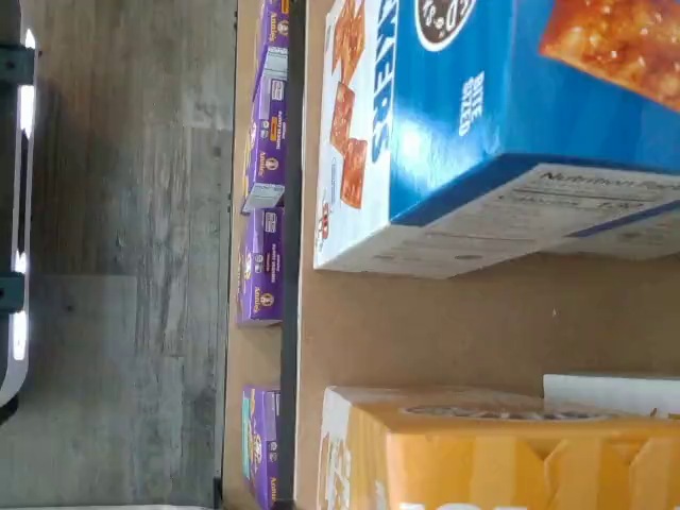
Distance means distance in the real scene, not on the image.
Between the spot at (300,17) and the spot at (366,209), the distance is 200 mm.
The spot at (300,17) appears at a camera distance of 386 mm.
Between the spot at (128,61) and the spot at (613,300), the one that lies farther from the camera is the spot at (128,61).
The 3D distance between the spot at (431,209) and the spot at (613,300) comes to 230 mm.
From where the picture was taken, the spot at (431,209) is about 185 mm away.
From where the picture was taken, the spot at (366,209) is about 237 mm away.
